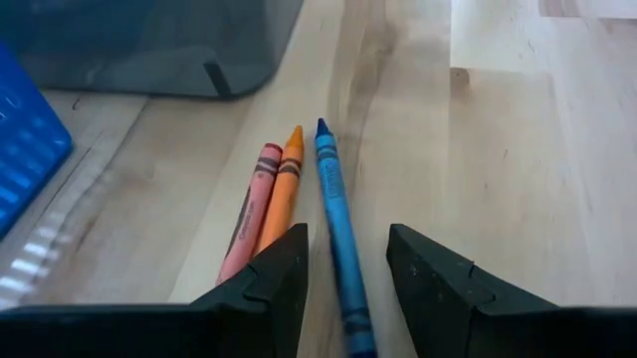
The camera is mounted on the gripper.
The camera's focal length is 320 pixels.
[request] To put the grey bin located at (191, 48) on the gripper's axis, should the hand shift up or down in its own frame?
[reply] up
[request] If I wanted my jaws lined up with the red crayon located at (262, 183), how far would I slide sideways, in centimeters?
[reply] left: 3.2cm
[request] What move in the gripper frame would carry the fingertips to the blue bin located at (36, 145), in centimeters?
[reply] left: 12.4cm, up: 2.5cm, forward: 2.8cm
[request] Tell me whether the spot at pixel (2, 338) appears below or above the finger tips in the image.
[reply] below
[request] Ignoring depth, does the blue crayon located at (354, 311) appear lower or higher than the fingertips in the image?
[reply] lower
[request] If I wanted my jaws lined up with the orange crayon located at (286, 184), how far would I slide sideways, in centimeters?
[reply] left: 2.3cm
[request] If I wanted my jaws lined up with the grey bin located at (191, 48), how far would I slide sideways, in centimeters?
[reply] left: 6.2cm
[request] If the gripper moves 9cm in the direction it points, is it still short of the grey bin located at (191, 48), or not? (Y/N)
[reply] N
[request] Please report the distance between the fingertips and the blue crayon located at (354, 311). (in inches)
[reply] 0.9in
